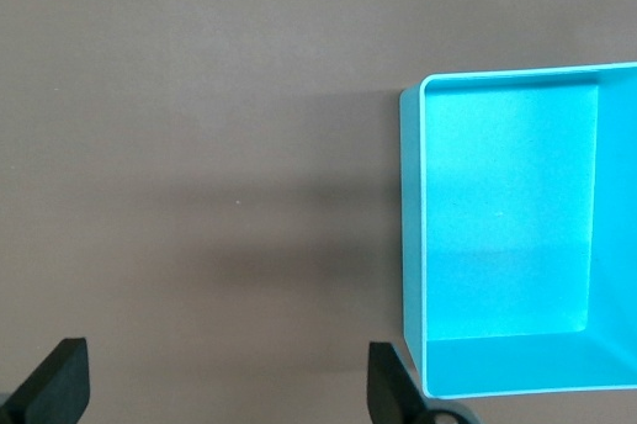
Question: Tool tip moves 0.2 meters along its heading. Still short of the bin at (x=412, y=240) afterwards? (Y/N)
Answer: Y

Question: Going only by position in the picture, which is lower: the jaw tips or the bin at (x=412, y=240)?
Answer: the jaw tips

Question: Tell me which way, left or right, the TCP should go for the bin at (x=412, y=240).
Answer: right

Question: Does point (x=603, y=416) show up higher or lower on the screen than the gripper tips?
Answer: lower

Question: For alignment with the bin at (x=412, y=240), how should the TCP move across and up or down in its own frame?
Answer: right 0.169 meters, then down 0.042 meters

